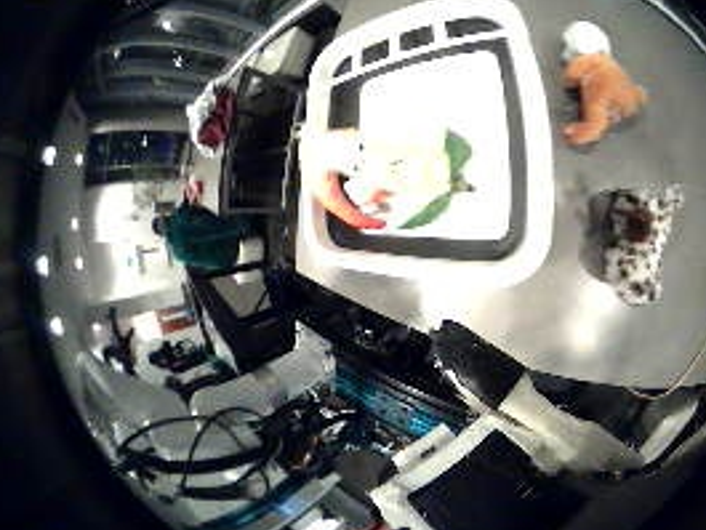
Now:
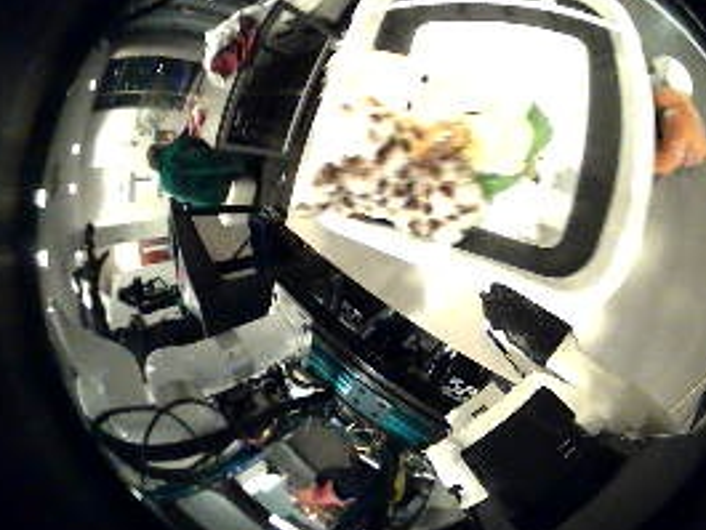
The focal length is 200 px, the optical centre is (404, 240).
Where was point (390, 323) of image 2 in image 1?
[409, 343]
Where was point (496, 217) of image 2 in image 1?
[451, 226]
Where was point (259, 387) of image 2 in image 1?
[297, 419]
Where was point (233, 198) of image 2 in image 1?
[243, 257]
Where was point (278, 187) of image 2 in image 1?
[283, 240]
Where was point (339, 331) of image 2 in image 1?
[358, 352]
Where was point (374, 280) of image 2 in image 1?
[374, 299]
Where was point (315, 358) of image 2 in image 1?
[341, 380]
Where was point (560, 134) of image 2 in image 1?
[485, 145]
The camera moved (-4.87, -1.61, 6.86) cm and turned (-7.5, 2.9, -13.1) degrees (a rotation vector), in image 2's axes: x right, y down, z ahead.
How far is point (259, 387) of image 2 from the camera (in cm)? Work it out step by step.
Match in image 1: (297, 419)
Lens distortion: too large to triangulate
Depth ≈ 38.3 cm
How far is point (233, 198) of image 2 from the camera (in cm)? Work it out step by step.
Match in image 1: (243, 257)
Lens distortion: too large to triangulate
Depth ≈ 144.2 cm
